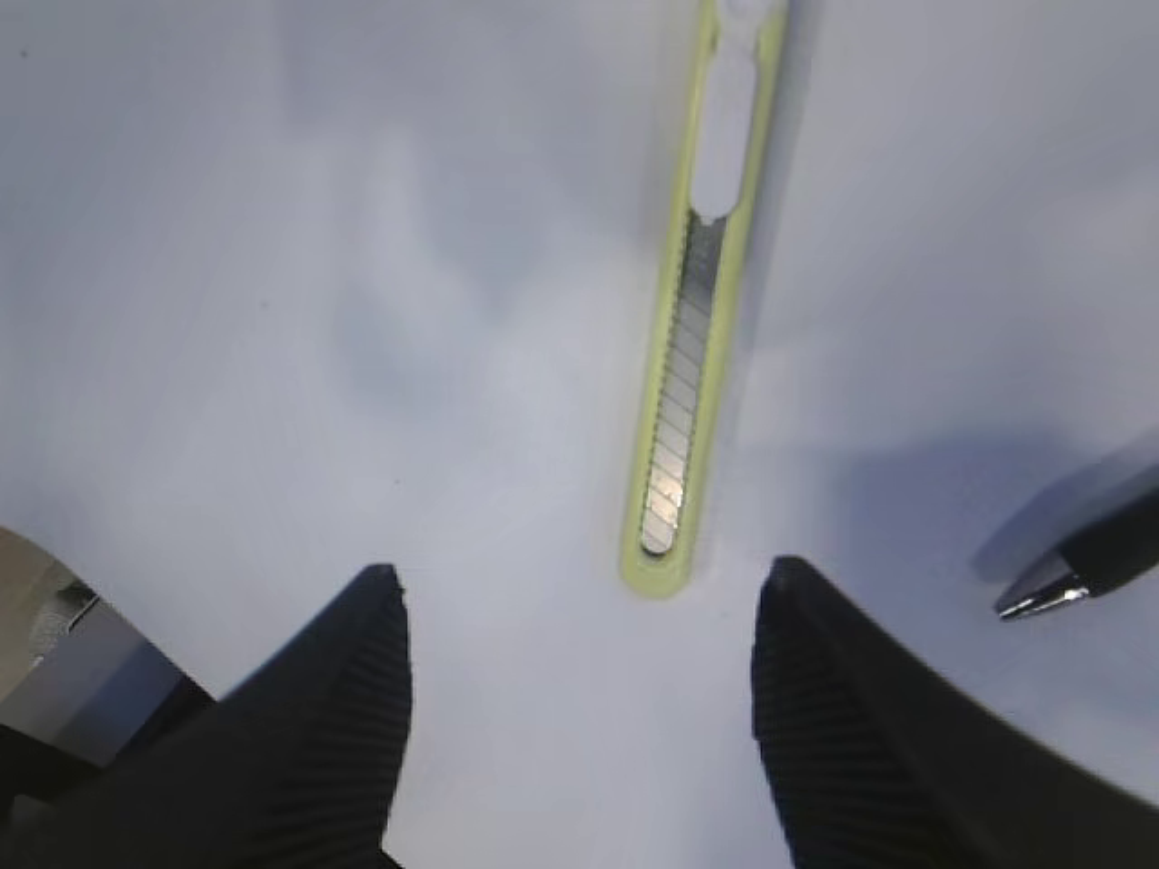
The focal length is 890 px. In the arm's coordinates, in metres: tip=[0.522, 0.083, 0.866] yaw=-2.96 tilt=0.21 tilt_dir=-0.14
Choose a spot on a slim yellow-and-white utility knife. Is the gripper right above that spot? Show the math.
Slim yellow-and-white utility knife: at (743, 31)
Where the gripper would land: (631, 413)
Gap right in the picture ≈ 0.018 m
Gap up in the picture ≈ 0.071 m
Picture right, in the arm's axes = (cos(yaw), sin(yaw)) = (cos(-2.96), sin(-2.96)) = (-0.984, -0.181)
Picture up, in the arm's axes = (-sin(yaw), cos(yaw)) = (0.181, -0.984)
Move = gap right × picture right + gap up × picture up = 0.018 × (-0.984, -0.181) + 0.071 × (0.181, -0.984) = (-0.005, -0.073) m
Goal = tip + move = (0.522, 0.083) + (-0.005, -0.073) = (0.517, 0.010) m
Distance to move = √((-0.005)² + (-0.073)²) = 0.073 m
Lined up (within 0.02 m)? 0.073 ≥ 0.02, so no
